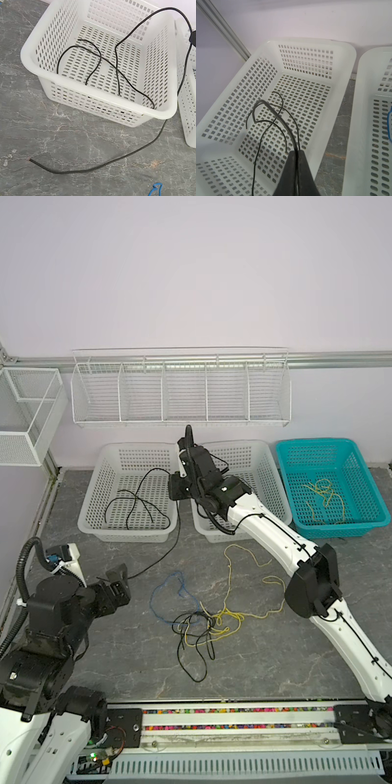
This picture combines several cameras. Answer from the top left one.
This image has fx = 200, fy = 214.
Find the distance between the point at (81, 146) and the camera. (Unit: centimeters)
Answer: approx. 36.7 centimeters
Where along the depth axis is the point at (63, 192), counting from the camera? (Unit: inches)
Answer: approx. 12.3 inches
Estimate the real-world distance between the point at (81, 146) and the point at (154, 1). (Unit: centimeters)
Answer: approx. 42.3 centimeters
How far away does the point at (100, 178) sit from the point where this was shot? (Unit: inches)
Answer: approx. 13.4 inches
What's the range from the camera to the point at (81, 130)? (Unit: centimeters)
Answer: approx. 38.6 centimeters
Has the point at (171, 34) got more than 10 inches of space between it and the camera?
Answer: yes
